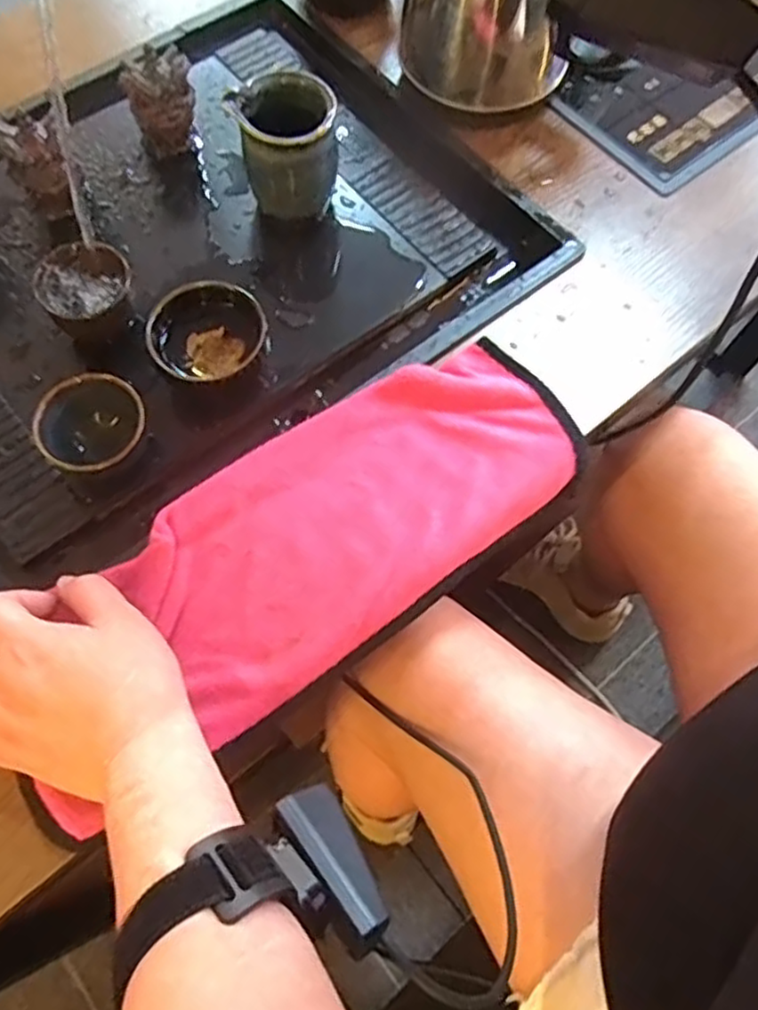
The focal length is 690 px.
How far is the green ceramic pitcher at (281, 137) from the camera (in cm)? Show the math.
Edges: (281, 70), (281, 221)
Actual size ≈ 10.5 cm
Apparent size = 221 - 70 = 151 px
Depth = focal length · actual size / apparent size = 690 · 10.5 / 151 = 48.0 cm
